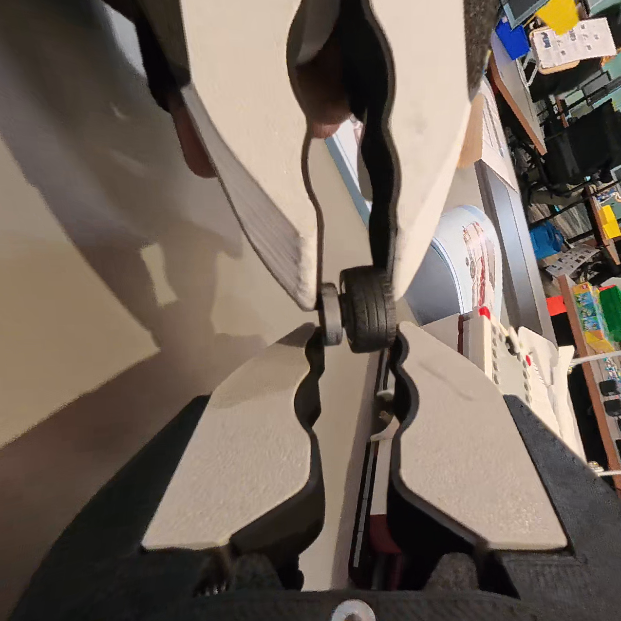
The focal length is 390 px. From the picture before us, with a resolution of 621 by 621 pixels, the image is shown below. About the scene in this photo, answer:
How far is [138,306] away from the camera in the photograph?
16.3 cm

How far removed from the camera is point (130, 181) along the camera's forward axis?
0.181 m

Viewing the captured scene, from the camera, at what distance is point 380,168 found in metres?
0.107

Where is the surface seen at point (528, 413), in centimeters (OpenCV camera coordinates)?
(5.0, 2.3, 8.1)

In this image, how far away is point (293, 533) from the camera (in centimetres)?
6.8

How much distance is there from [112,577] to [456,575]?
5.1 cm

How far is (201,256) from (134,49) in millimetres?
98

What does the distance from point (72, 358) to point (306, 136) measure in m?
0.106

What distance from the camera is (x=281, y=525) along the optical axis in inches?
2.58

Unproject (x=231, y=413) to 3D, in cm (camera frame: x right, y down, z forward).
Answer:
(-1.7, 2.4, 9.0)

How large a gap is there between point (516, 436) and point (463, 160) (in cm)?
47.7

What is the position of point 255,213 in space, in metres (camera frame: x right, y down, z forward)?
(-0.012, -0.022, 0.099)

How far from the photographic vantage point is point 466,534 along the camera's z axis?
58 millimetres

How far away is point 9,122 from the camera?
159 mm

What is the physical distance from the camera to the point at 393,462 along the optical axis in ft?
0.238

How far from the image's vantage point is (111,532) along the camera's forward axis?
66 millimetres
